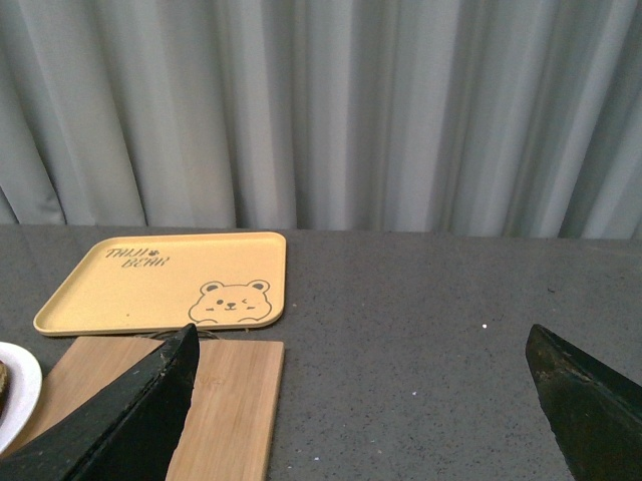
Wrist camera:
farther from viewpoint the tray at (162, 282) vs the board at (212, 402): The tray.
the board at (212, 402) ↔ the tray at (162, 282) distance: 10 inches.
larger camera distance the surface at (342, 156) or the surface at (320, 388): The surface at (342, 156).
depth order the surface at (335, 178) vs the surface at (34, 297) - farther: The surface at (335, 178).
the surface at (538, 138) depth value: 25 inches.
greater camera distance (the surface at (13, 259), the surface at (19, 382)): The surface at (13, 259).
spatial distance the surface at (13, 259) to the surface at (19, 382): 13 inches.
